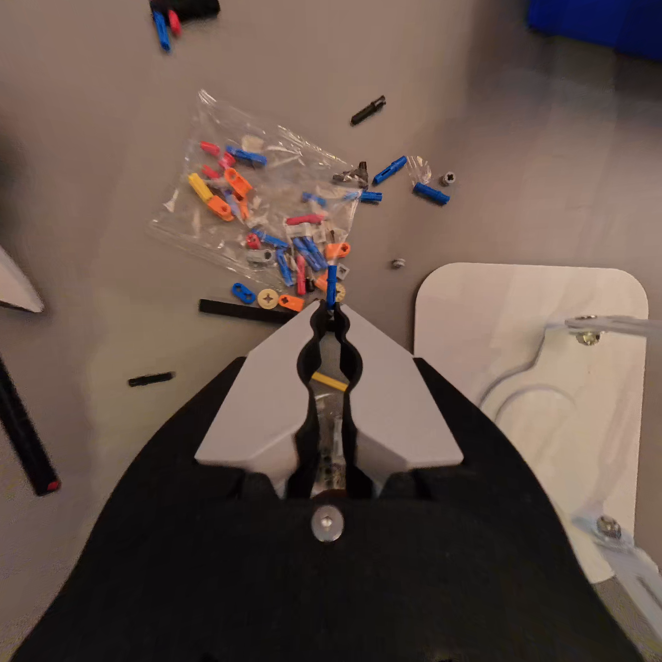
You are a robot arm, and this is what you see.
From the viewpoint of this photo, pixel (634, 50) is 18.4 cm away.
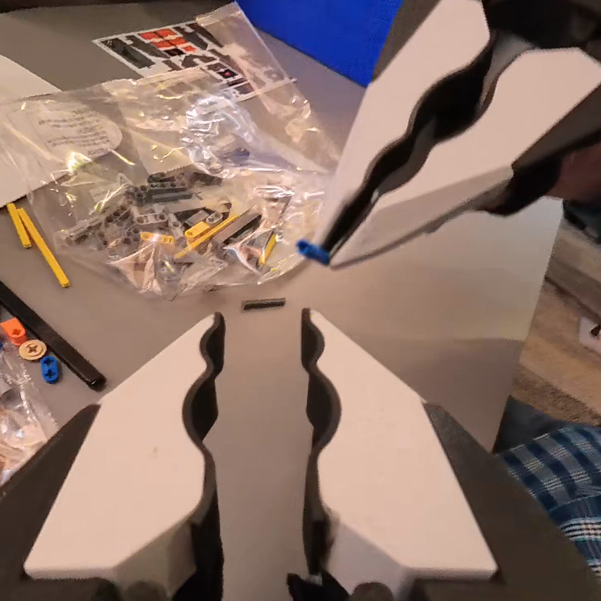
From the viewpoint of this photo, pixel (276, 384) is 25.6 cm away.
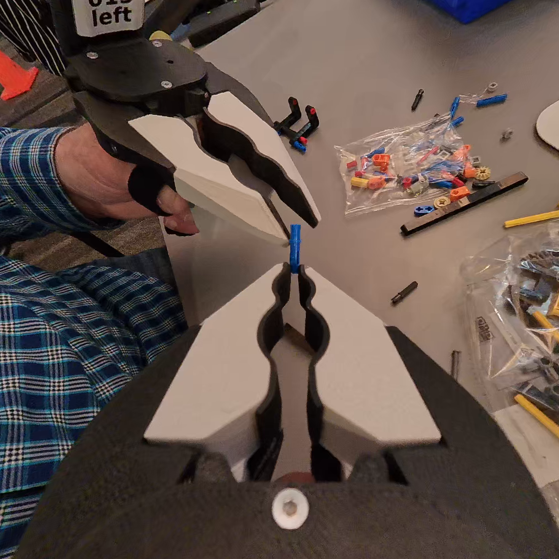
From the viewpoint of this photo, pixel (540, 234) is 21.8 cm away.
